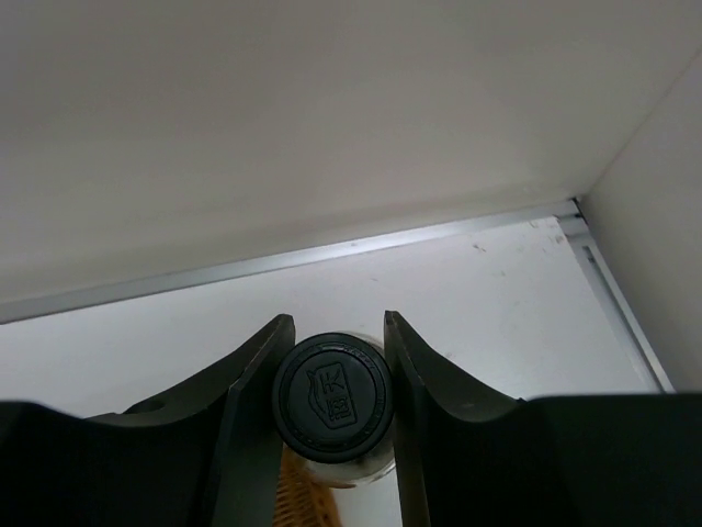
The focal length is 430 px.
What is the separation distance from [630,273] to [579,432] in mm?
572

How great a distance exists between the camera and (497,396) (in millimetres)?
77

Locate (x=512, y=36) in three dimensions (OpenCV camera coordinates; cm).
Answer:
(12.0, -17.3, 32.0)

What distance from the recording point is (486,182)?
490mm

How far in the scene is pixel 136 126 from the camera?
1.041 ft

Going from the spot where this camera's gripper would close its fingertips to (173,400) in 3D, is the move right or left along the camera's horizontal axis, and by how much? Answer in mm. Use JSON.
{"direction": "left", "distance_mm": 27}

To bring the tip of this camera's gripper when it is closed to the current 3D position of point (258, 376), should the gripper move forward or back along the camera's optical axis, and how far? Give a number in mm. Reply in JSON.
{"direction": "back", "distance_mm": 55}

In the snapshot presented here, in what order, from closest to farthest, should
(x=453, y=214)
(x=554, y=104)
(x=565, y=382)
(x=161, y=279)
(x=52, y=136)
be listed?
(x=52, y=136), (x=554, y=104), (x=565, y=382), (x=161, y=279), (x=453, y=214)

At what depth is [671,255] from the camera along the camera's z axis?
0.45 m

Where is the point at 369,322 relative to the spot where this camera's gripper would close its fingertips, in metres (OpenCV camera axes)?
(0.022, 0.040, 0.323)

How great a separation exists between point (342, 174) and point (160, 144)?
6.46 inches

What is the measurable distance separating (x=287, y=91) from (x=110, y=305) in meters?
0.33

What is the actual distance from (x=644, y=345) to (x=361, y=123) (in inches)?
15.38

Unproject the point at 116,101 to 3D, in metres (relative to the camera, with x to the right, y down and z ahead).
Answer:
(-0.163, -0.115, 0.295)

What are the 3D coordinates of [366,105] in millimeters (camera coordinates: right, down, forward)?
(11, -131, 350)

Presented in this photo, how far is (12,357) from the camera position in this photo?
454 mm

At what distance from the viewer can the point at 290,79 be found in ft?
1.02

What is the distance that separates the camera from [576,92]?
388mm

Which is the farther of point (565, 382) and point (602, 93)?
point (565, 382)

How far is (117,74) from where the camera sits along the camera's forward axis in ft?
0.91

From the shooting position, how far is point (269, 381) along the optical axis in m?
0.10

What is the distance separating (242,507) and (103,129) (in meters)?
0.32

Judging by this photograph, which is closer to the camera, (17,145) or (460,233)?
(17,145)

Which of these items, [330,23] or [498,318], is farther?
[498,318]

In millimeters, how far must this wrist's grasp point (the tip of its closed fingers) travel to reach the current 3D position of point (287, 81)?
229

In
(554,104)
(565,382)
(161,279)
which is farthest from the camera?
(161,279)

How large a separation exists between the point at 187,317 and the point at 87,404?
0.13 meters
